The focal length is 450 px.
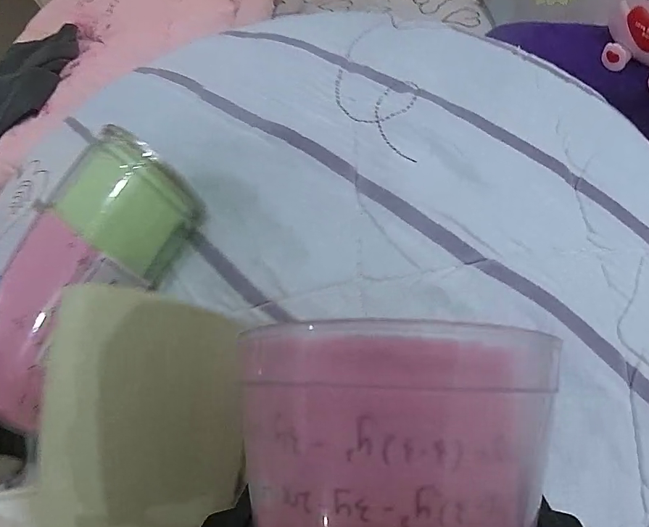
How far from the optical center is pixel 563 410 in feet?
0.431

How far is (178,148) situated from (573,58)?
40.3 centimetres

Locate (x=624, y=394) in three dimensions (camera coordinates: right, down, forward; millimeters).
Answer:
(105, 42, 127)

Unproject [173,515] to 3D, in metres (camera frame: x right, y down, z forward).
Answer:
(-0.047, 0.069, 0.109)

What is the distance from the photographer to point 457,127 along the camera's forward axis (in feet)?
0.653

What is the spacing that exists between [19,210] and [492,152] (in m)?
0.324

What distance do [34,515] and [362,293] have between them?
162mm

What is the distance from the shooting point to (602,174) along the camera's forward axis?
0.169 m

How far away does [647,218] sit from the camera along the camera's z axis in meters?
0.155

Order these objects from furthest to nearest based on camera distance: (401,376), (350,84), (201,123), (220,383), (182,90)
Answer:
(182,90)
(201,123)
(350,84)
(220,383)
(401,376)

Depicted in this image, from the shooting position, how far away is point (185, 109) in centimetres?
26.6

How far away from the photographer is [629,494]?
0.362 ft

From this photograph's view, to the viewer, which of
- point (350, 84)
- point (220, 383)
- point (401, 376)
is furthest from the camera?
point (350, 84)

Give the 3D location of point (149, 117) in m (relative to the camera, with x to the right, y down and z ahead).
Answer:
(-0.119, -0.103, 0.277)

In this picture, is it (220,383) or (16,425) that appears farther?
(16,425)

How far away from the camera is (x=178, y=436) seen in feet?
0.377

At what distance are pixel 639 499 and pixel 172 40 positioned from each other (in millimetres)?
888

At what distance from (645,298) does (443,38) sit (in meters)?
0.184

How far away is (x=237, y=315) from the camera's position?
0.609 ft

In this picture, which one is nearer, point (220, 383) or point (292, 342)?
point (292, 342)

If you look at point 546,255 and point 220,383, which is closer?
point 220,383

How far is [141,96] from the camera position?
0.967ft

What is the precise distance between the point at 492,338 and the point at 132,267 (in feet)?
0.515
